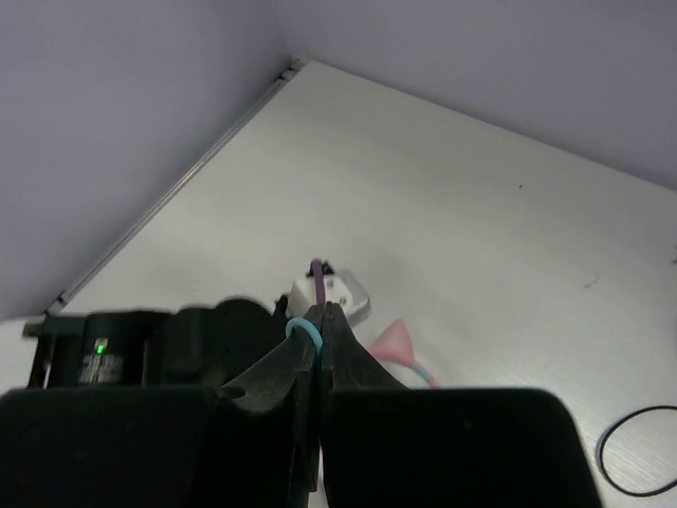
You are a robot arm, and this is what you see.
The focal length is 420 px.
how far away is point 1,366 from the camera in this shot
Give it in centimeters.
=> Maybe 65.5 cm.
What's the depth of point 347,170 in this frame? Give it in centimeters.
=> About 70.3 cm.
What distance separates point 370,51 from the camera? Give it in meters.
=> 0.749 m.
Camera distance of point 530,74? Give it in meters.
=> That's 0.581 m.
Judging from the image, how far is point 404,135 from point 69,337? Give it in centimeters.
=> Looks like 58.3 cm.
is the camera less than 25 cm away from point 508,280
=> nope
